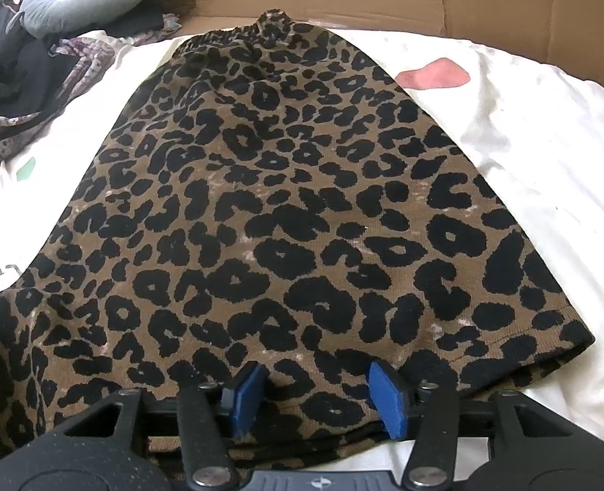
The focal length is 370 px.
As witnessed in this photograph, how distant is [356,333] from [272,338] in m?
0.036

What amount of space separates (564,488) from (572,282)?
0.148 meters

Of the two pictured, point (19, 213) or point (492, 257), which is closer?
point (492, 257)

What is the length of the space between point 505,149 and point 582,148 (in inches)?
2.54

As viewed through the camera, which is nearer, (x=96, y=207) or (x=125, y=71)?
(x=96, y=207)

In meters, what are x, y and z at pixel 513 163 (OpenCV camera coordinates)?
(0.139, -0.058, 0.209)

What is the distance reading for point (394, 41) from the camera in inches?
13.29

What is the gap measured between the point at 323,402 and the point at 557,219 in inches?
6.55

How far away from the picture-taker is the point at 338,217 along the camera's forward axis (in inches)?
7.44

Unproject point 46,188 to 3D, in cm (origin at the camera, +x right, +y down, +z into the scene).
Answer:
(-26.6, -6.7, 30.9)

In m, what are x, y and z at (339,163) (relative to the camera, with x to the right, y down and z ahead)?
(0.022, -0.051, 0.219)

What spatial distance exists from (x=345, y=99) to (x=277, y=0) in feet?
1.133

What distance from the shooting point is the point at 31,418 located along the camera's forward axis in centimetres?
12.3

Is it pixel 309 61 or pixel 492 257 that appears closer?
pixel 492 257

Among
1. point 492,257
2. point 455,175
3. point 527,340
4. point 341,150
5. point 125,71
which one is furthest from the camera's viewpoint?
point 125,71

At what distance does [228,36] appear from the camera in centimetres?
32.9

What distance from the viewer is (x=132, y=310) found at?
17.6cm

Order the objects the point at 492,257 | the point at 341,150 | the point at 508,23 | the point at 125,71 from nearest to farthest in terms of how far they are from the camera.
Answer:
the point at 492,257 < the point at 341,150 < the point at 508,23 < the point at 125,71

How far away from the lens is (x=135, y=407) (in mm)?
74

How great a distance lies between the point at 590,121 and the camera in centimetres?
20.8

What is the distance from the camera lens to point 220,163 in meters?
0.228

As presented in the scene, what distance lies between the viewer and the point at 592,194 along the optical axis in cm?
17.8

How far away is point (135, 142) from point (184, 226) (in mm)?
123
